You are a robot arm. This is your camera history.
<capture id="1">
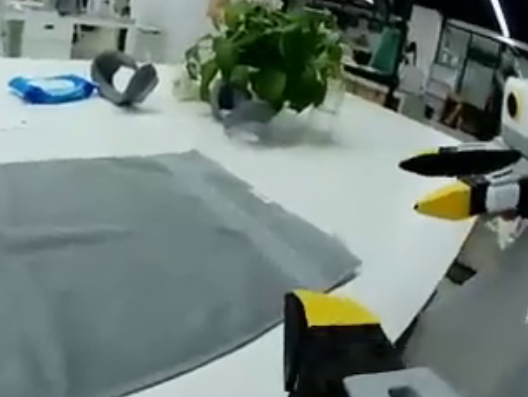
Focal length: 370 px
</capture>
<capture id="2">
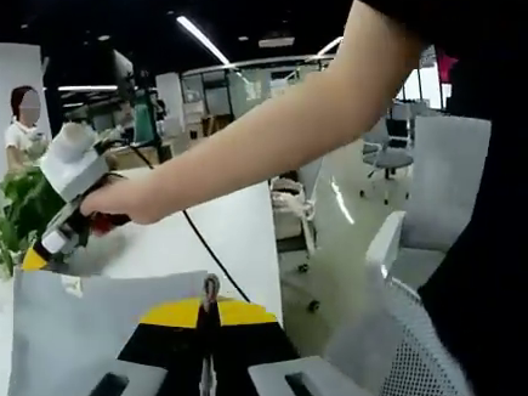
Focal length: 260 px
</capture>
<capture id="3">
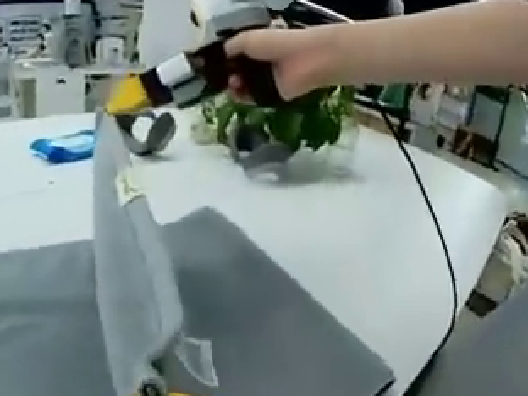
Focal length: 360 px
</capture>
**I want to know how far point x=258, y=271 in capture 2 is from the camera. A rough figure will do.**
513 mm, roughly.

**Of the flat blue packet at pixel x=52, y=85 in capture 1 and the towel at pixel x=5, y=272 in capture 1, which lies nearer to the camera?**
the towel

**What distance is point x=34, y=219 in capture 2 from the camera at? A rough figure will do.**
The depth is 401 mm.

